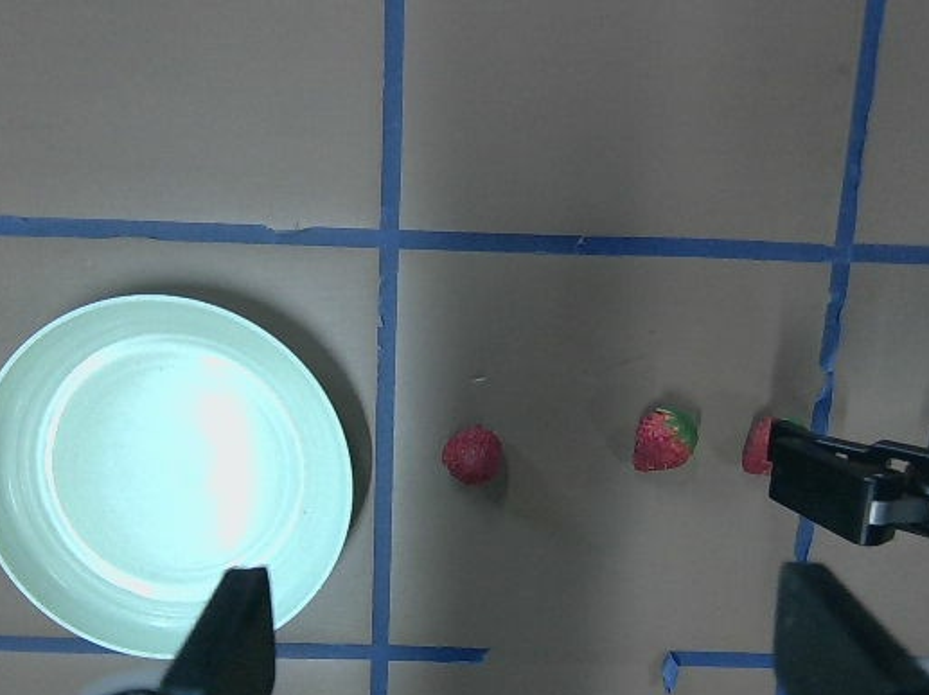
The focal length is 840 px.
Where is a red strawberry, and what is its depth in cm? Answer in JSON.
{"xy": [665, 433], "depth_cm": 43.1}
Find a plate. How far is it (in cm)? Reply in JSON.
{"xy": [157, 446], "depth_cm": 45.1}
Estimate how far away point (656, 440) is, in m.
0.43
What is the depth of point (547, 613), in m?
0.48
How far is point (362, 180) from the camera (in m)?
0.43
